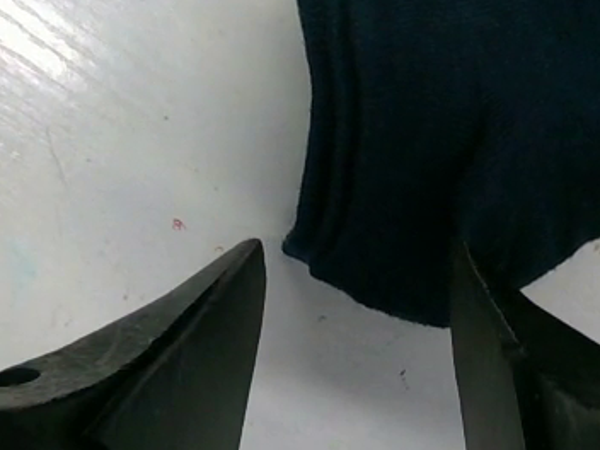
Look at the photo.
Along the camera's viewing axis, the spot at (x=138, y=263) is 16.7 cm out.
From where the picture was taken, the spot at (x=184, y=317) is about 10.3 cm away.
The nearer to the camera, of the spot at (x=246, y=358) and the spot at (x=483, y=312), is the spot at (x=483, y=312).
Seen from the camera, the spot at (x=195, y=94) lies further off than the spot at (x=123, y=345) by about 5.9 cm.
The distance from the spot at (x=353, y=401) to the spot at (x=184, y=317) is 9.7 cm.
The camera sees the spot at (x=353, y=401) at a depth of 18.8 cm.
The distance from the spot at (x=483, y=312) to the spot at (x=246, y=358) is 5.2 cm.
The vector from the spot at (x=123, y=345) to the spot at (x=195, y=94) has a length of 7.5 cm.
